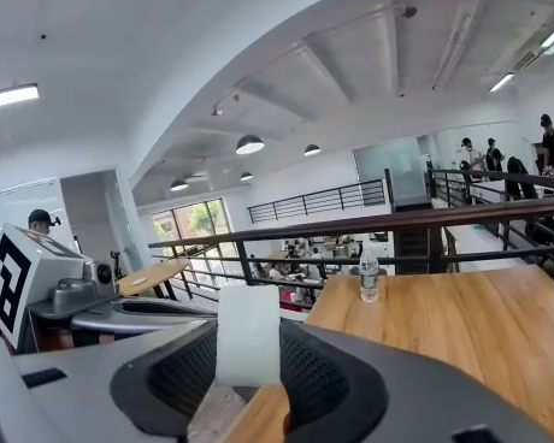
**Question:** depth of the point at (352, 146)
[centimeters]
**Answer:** around 540.9 cm

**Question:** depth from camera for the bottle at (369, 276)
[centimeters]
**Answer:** around 58.6 cm

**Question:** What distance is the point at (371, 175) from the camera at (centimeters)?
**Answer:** around 555.8 cm

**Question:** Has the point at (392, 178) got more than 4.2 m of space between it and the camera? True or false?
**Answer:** true

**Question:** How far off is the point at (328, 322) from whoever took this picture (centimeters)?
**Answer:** around 56.4 cm

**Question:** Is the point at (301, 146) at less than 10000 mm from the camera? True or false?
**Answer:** true

